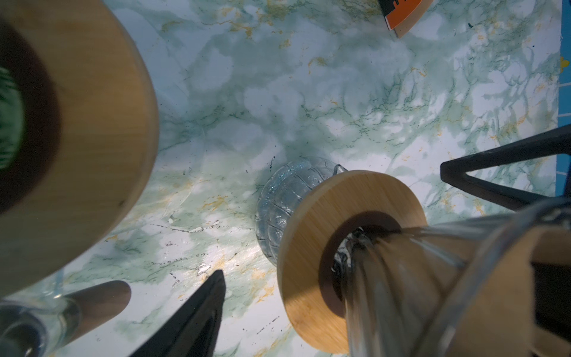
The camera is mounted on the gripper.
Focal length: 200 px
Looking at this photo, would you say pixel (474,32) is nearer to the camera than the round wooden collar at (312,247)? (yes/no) no
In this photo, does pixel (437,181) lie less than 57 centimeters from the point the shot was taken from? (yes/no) yes
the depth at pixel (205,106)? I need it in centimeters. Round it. around 18 centimeters
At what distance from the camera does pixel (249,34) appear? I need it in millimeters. around 182 millimeters
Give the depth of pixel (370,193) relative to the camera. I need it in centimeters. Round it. around 11 centimeters
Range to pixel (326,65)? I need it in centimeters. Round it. around 21 centimeters
